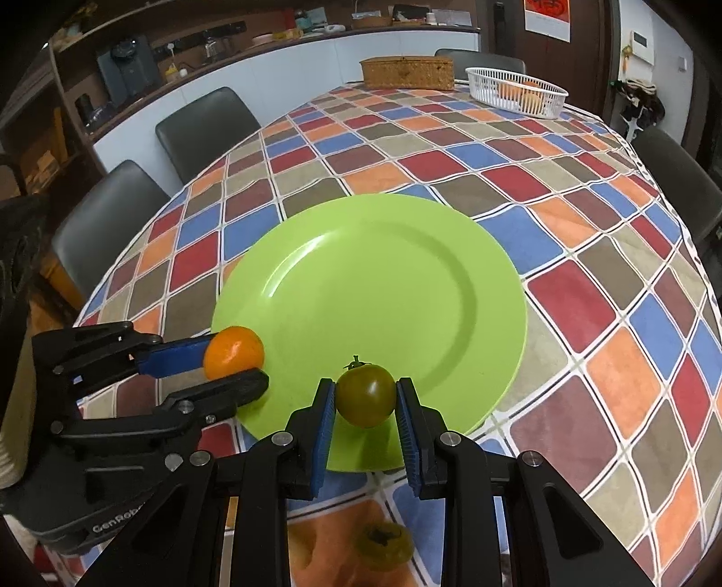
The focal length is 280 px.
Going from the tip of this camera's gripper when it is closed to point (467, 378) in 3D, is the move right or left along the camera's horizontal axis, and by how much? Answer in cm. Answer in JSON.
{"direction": "right", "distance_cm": 5.6}

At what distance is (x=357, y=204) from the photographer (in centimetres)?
23.7

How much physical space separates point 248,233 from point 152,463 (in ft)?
0.833

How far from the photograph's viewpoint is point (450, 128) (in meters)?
0.371

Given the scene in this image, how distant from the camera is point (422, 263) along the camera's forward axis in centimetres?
20.6

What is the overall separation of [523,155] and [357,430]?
15.90 inches

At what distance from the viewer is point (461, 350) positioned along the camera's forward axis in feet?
0.521

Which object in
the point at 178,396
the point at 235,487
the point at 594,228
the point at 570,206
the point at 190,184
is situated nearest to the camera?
the point at 235,487

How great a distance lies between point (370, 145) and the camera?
1.160 ft

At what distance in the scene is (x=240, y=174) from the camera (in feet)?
1.237

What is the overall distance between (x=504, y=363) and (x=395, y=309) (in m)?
0.081

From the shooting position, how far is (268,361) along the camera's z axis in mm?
174

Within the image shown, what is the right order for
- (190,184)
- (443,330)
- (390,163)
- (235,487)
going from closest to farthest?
(235,487) → (443,330) → (390,163) → (190,184)

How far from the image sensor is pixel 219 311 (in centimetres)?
19.1

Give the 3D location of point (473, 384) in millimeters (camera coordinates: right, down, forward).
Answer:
(59, 40, 140)

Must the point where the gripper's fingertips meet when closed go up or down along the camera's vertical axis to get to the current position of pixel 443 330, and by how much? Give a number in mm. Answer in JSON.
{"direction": "up", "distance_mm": 24}

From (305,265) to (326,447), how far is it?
161mm

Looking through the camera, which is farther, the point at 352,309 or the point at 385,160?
the point at 385,160

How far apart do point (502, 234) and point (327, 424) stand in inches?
8.49

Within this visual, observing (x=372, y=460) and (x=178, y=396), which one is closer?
(x=178, y=396)

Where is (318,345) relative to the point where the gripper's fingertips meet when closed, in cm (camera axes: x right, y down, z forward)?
(-3.2, -1.4, 5.2)

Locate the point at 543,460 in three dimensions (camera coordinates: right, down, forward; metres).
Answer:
(0.054, 0.045, 0.062)

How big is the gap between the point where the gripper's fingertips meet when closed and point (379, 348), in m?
0.048

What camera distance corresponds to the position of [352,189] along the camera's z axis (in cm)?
28.7

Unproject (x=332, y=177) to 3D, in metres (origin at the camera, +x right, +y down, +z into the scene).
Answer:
(-0.040, -0.164, 0.311)

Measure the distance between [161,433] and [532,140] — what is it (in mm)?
550

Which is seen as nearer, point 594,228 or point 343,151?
point 594,228
